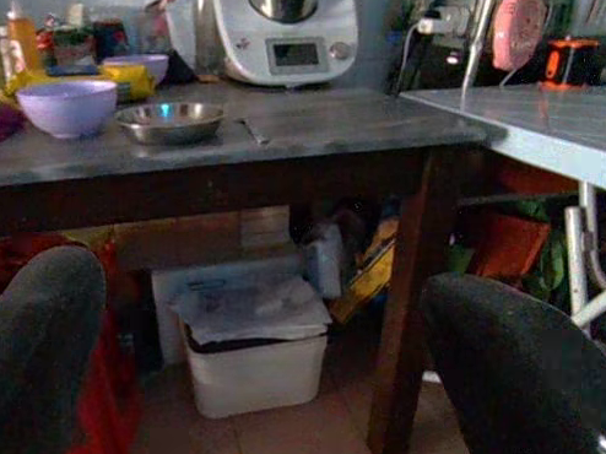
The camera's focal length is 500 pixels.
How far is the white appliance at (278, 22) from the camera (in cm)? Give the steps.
Real span ≈ 27.5 cm
Opposite edges: (217, 22), (356, 22)
Span in pixels = 356 − 217 = 139 px
Depth = focal length × real span / span in pixels = 500 × 27.5 / 139 = 98.9 cm
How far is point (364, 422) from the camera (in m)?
1.11
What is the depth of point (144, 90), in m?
0.88
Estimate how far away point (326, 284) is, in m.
1.13
